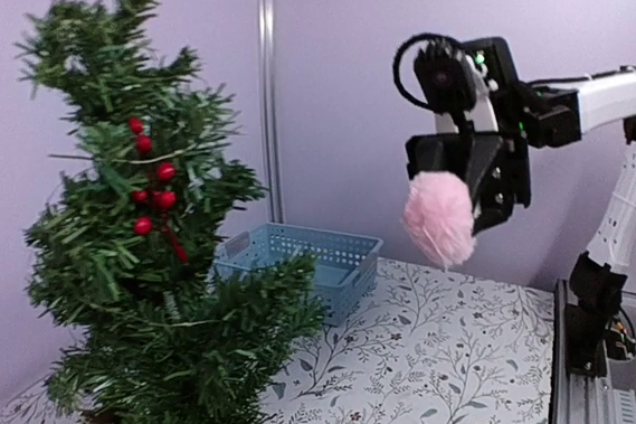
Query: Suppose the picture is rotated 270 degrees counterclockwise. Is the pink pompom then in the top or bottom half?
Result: Bottom.
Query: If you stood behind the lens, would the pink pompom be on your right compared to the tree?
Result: Yes.
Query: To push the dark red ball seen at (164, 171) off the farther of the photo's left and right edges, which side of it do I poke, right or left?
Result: Left.
